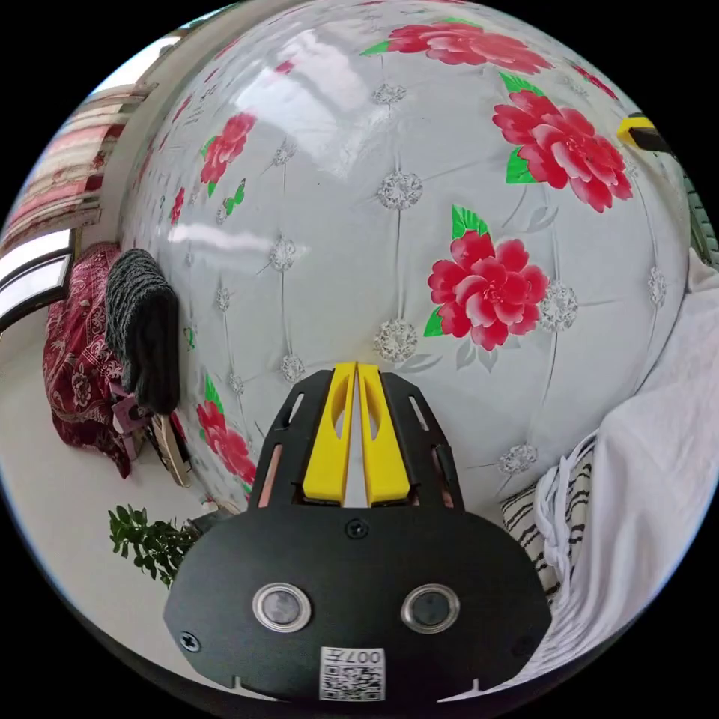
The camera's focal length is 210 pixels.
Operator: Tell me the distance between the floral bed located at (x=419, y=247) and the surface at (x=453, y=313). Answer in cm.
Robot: ~5.4 cm
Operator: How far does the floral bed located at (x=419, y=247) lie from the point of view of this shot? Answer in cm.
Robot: ~13.6 cm
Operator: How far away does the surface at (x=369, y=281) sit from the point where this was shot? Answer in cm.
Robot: ~15.9 cm
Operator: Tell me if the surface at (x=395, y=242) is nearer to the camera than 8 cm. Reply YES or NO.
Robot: NO
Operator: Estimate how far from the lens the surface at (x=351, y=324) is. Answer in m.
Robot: ~0.175 m
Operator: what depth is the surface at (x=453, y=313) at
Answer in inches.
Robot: ~5.5 in
